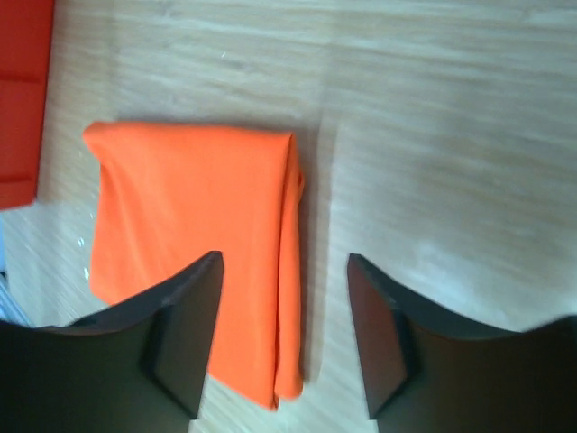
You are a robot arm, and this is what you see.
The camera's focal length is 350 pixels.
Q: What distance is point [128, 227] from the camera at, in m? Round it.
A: Approximately 0.30 metres.
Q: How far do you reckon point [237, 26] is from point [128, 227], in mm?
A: About 185 millimetres.
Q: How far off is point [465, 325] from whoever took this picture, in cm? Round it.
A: Estimated at 7 centimetres.
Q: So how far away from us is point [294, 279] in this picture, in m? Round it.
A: It's 0.22 metres away.
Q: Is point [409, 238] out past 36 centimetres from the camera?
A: No.
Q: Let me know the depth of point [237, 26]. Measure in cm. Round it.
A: Roughly 23 centimetres from the viewpoint.
